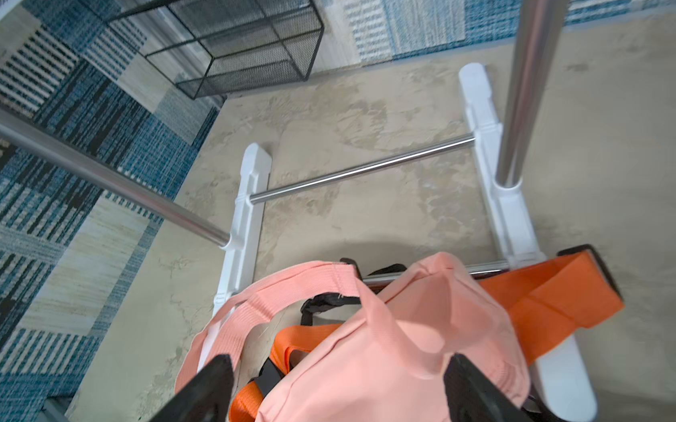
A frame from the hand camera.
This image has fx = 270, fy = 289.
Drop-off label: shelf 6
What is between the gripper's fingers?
A soft pink bag is between the gripper's fingers.

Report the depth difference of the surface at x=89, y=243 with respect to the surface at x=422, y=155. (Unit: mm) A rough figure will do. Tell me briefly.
162 mm.

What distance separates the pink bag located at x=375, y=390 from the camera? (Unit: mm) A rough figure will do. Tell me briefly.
I'd say 235 mm.

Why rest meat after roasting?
Resting lets the juices settle so the meat stays moist when cut.

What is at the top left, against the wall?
A dark wire basket

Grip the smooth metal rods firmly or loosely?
Firmly

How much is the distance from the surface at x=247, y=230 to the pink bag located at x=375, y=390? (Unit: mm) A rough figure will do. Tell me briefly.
Approximately 308 mm.

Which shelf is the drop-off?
The drop-off is shelf 6.

